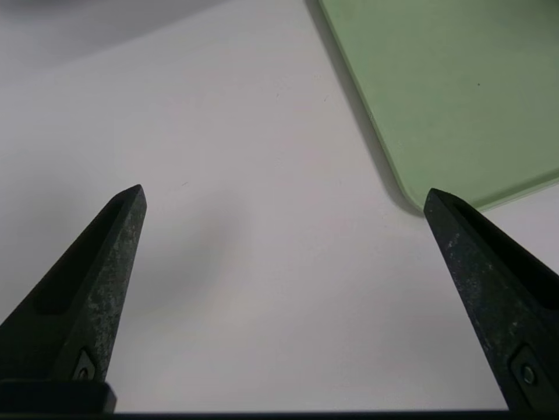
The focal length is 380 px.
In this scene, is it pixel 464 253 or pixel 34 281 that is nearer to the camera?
pixel 464 253

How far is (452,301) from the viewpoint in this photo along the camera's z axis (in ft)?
0.876

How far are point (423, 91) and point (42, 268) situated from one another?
1.030 ft

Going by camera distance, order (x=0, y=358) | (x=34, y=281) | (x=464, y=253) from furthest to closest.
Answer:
1. (x=34, y=281)
2. (x=464, y=253)
3. (x=0, y=358)

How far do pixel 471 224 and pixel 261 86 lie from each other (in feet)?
0.724

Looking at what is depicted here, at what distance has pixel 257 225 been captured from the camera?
27.4 cm

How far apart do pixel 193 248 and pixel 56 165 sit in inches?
4.98

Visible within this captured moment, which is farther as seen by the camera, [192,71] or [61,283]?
[192,71]

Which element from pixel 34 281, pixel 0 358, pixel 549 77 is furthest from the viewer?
pixel 549 77

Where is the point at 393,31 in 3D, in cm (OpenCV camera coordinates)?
(8.8, -13.7, 29.5)

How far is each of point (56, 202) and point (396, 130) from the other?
0.261 m

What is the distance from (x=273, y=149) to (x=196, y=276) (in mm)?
109

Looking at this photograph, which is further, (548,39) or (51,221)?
(548,39)

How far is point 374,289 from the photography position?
26.8 cm

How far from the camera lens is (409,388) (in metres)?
0.258

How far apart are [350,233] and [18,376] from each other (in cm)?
23.4

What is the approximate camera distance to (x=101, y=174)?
279 mm

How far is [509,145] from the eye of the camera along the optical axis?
11.09 inches

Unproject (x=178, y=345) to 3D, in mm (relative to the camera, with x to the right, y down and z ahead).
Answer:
(-72, 95, 261)

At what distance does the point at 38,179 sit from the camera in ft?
0.911

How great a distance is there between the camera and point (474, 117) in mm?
285

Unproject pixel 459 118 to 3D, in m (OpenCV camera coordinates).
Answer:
(0.132, -0.068, 0.285)

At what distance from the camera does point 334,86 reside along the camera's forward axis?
29.0 cm
